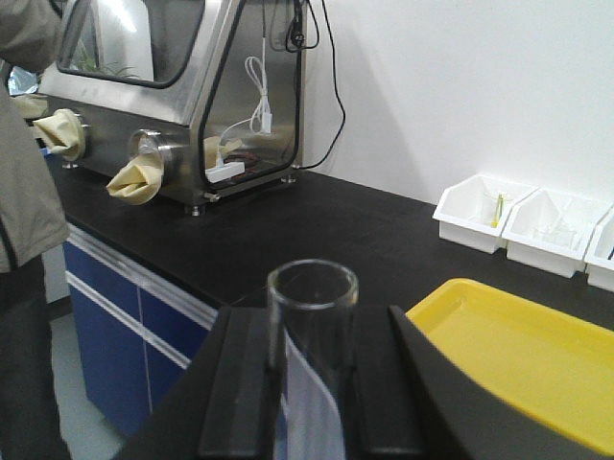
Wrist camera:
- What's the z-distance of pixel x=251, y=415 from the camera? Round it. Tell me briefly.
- 3 inches or so.
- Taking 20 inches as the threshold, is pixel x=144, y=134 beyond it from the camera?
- yes
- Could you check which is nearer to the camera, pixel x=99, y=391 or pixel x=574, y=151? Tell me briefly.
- Pixel x=574, y=151, it seems.
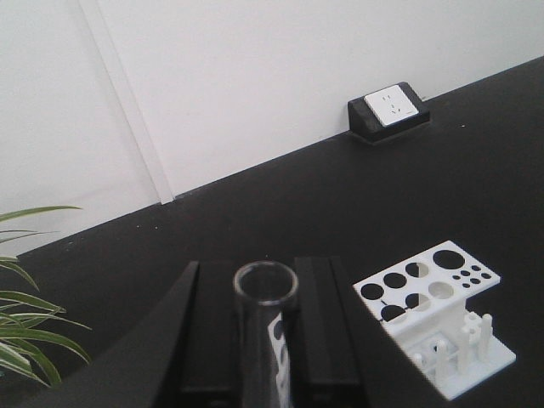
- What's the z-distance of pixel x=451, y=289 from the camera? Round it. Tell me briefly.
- 16 inches or so.
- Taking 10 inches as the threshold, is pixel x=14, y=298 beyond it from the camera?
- yes
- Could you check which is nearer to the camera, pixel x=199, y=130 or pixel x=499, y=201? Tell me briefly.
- Pixel x=499, y=201, it seems.
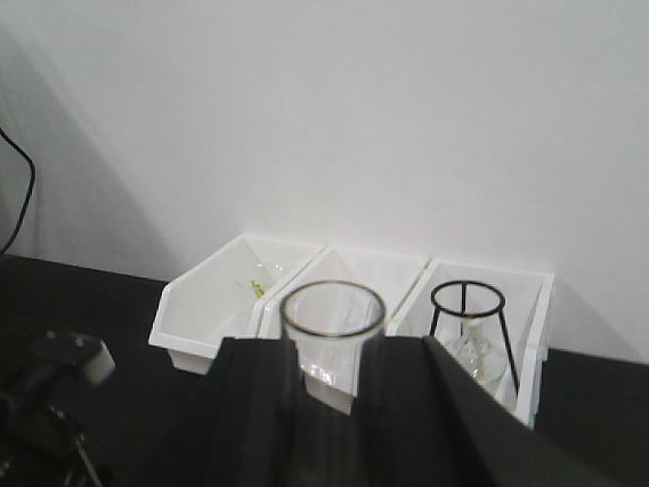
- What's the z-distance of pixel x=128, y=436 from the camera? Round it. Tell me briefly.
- 26 inches or so.
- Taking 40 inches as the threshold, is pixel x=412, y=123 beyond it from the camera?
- no
